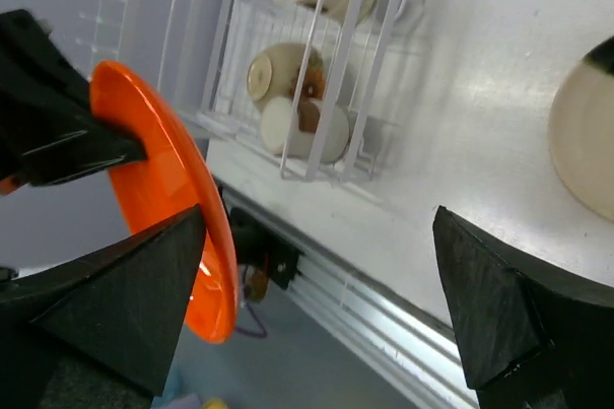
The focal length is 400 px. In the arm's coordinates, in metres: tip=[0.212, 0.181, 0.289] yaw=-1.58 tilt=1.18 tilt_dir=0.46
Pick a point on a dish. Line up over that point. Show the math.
Dish: at (599, 125)
Going straight down, the gripper lands at: (571, 211)
Offset right in the picture: about 0.024 m
Offset up in the picture: about 0.070 m
Picture right, in the arm's axes = (cos(yaw), sin(yaw)) = (cos(-1.58), sin(-1.58)) = (-0.009, -1.000)
Picture up, in the arm's axes = (-sin(yaw), cos(yaw)) = (1.000, -0.009)
Move = offset right * picture right + offset up * picture up = 0.024 * (-0.009, -1.000) + 0.070 * (1.000, -0.009) = (0.070, -0.025) m
Target = tip + move = (0.212, 0.181) + (0.070, -0.025) = (0.282, 0.156) m
Length of the move = sqrt(0.070^2 + (-0.025)^2) = 0.074 m
Lined up before the move (within 0.02 m)? 0.074 >= 0.02, so no
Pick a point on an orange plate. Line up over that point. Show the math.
Orange plate: at (156, 188)
Going straight down, the gripper lands at: (571, 211)
Offset right in the picture: about -0.132 m
Offset up in the picture: about 0.015 m
Picture right, in the arm's axes = (cos(yaw), sin(yaw)) = (cos(-1.58), sin(-1.58)) = (-0.009, -1.000)
Picture up, in the arm's axes = (-sin(yaw), cos(yaw)) = (1.000, -0.009)
Move = offset right * picture right + offset up * picture up = -0.132 * (-0.009, -1.000) + 0.015 * (1.000, -0.009) = (0.016, 0.132) m
Target = tip + move = (0.212, 0.181) + (0.016, 0.132) = (0.228, 0.313) m
Length of the move = sqrt(0.016^2 + 0.132^2) = 0.133 m
Lined up before the move (within 0.02 m)? 0.133 >= 0.02, so no
